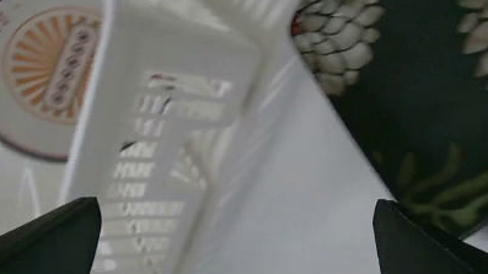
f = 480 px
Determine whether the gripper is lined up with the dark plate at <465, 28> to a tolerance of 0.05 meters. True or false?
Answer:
False
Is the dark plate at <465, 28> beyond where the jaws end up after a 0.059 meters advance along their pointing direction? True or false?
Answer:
True
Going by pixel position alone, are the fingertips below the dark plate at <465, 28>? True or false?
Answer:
True
